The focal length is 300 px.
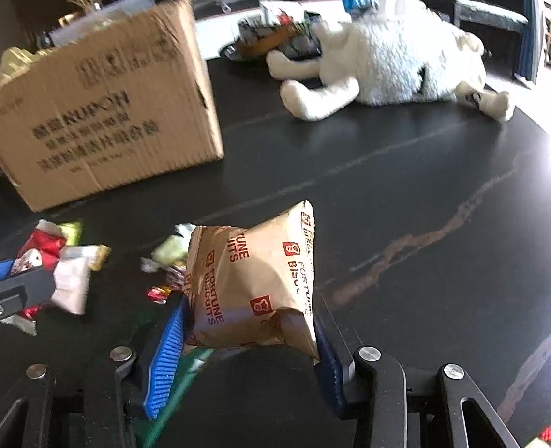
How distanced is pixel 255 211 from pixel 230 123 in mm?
147

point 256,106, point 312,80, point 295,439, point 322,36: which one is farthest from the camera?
point 312,80

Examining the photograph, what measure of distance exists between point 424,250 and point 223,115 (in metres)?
0.272

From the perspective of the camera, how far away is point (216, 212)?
0.775ft

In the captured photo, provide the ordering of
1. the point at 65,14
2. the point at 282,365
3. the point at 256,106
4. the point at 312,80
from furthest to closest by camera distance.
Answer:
1. the point at 65,14
2. the point at 312,80
3. the point at 256,106
4. the point at 282,365

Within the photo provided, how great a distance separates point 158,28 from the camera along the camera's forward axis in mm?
172

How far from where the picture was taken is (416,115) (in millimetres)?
308

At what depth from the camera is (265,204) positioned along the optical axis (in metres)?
0.237

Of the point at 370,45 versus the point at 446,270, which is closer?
the point at 446,270

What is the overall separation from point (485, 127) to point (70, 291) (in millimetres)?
460

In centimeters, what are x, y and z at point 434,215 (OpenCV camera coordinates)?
(12.6, -0.6, 21.1)

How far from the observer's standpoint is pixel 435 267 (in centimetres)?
18.3

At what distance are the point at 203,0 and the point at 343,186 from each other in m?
1.565

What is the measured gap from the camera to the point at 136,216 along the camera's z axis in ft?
0.798

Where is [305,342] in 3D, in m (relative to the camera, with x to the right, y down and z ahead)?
(0.010, 0.037, 0.090)

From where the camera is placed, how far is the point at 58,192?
0.249 meters

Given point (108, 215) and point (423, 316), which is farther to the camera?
point (108, 215)

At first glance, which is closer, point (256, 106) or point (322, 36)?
point (322, 36)

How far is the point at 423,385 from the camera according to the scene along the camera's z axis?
0.071 meters

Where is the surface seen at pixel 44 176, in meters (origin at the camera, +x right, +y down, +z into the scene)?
(-0.231, -0.047, 0.231)

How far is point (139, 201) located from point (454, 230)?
27.1 centimetres

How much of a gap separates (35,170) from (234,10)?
1266 millimetres

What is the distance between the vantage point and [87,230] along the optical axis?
0.238m
